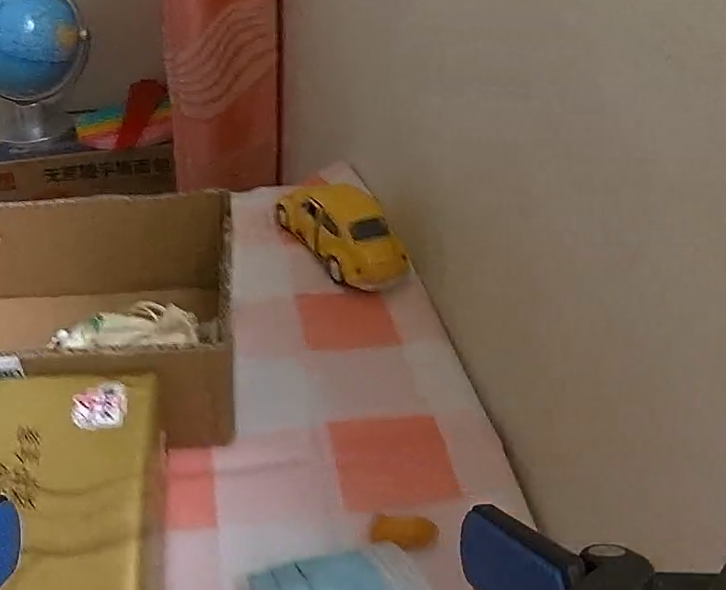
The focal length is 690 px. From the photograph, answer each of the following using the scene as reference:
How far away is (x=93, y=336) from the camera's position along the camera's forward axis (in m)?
0.32

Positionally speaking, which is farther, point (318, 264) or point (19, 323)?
point (318, 264)

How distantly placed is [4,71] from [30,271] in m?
0.76

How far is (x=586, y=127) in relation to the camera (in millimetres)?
252

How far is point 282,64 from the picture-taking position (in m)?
0.89

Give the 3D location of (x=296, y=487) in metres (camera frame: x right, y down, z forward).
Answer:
(-0.029, 0.086, 0.300)

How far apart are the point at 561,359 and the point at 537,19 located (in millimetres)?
145

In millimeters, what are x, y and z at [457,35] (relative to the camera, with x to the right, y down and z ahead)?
(55, -140, 353)

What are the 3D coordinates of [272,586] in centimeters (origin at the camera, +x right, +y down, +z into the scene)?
(-3.1, 10.5, 23.2)

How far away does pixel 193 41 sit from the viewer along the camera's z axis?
0.81 metres

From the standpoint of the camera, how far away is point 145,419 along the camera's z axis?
249mm

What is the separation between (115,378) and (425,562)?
151mm

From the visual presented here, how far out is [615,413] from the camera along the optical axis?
0.25 m

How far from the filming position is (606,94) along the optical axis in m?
0.24

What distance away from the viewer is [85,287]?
15.58 inches

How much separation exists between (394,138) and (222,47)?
0.46m

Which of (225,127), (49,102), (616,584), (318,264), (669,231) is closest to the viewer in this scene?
(616,584)

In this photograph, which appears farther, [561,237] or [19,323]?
[19,323]

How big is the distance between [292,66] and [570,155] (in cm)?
63.4

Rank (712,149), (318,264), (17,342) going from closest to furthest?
(712,149) → (17,342) → (318,264)

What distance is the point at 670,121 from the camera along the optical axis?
204mm

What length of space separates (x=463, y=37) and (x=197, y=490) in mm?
266
